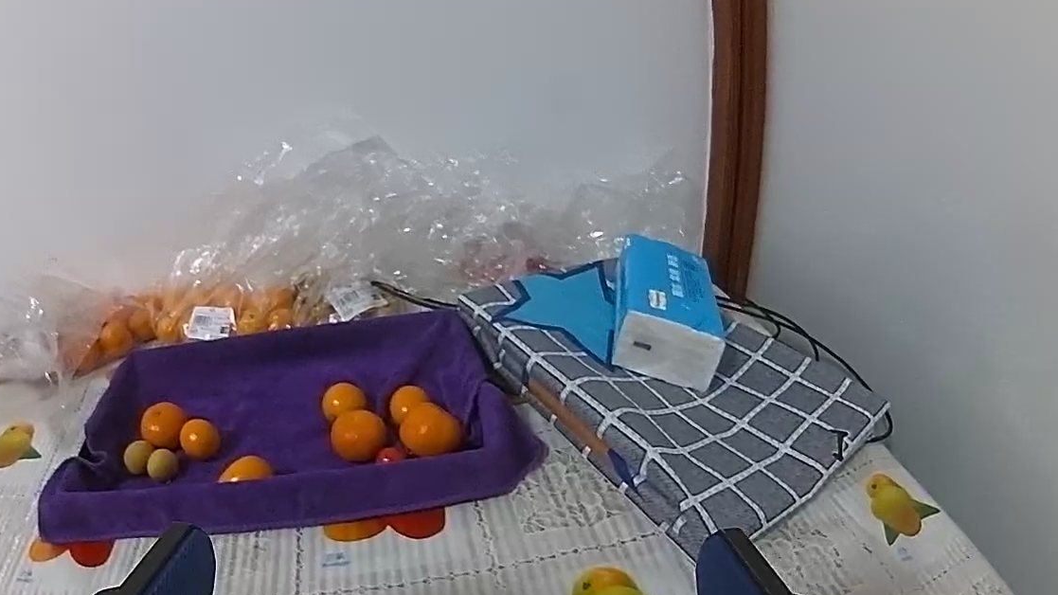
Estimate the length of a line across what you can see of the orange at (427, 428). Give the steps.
Actual size: about 4.3 cm
Edge pixels: (399, 428), (460, 428)
Size in the image = 460 - 399 = 61 px
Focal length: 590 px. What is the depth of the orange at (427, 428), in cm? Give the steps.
Depth = focal length * actual size / size in the image = 590 * 4.3 / 61 = 41.6 cm
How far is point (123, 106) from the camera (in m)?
0.55
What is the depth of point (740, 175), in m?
0.67
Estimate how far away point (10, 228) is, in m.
0.58
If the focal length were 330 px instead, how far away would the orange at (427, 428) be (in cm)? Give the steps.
Depth = focal length * actual size / size in the image = 330 * 4.3 / 61 = 23.3 cm
